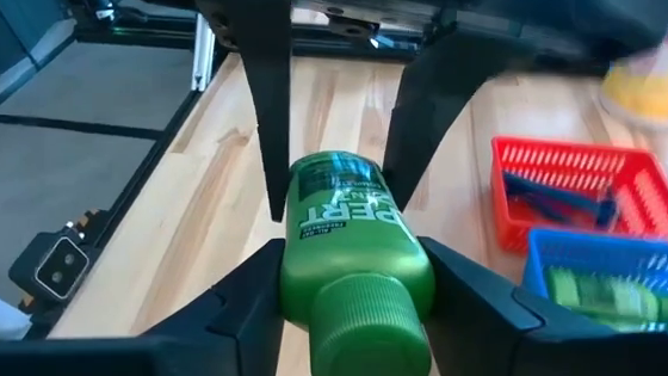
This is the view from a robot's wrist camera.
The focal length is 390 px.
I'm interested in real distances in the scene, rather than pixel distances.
The Euclidean distance from the spot at pixel (647, 105) to the spot at pixel (121, 326) measures 62.3 centimetres.
Of the spot at pixel (197, 288) and the spot at pixel (8, 62), the one farther from the camera is the spot at pixel (8, 62).
The camera depth at the spot at pixel (195, 325) is 6.0 centimetres.
The additional distance from the camera to the spot at pixel (647, 105), beyond the spot at pixel (447, 219), is 7.5 centimetres.
